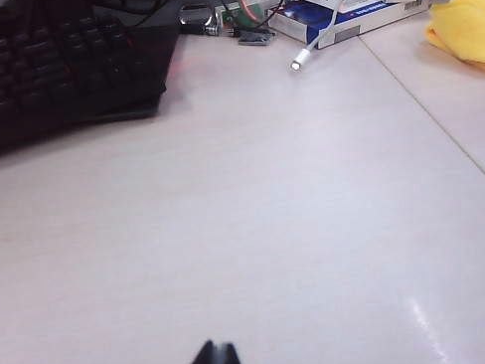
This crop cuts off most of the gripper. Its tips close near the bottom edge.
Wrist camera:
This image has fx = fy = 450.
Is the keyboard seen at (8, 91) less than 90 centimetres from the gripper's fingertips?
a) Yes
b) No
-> a) Yes
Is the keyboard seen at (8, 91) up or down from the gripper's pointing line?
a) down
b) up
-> a) down
